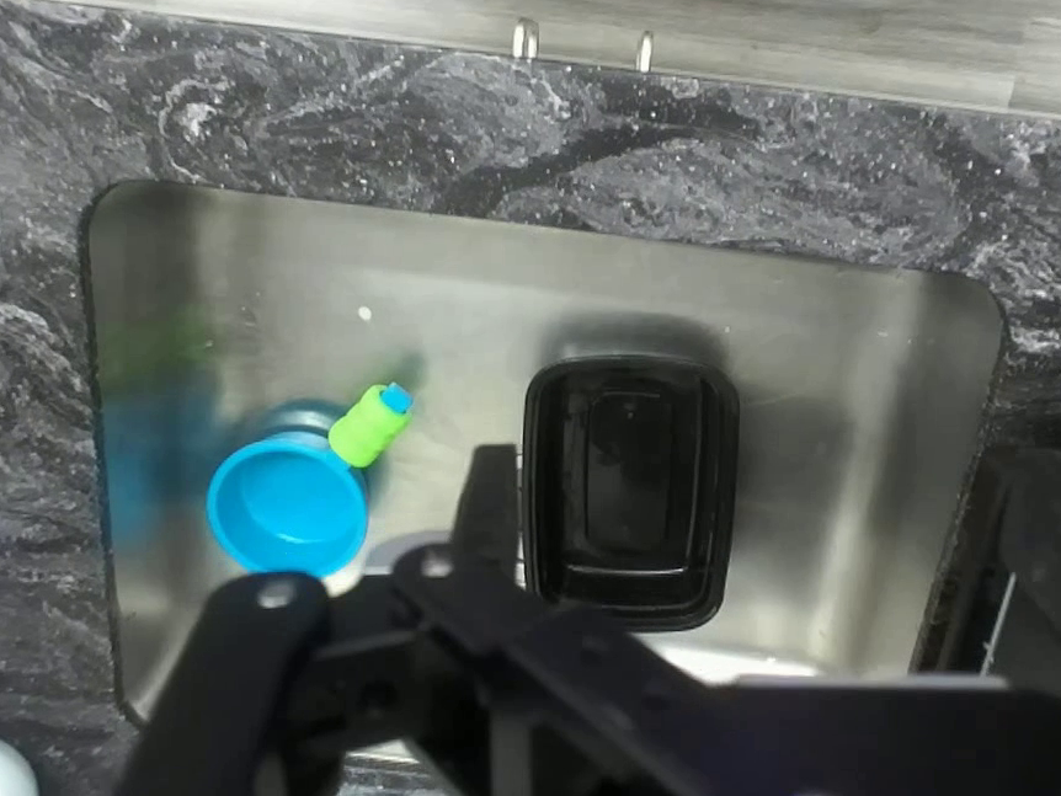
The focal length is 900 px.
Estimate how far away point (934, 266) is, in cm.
49.3
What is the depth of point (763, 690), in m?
0.089
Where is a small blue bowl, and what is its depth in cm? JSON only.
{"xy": [287, 492], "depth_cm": 71.6}
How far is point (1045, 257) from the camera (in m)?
0.489
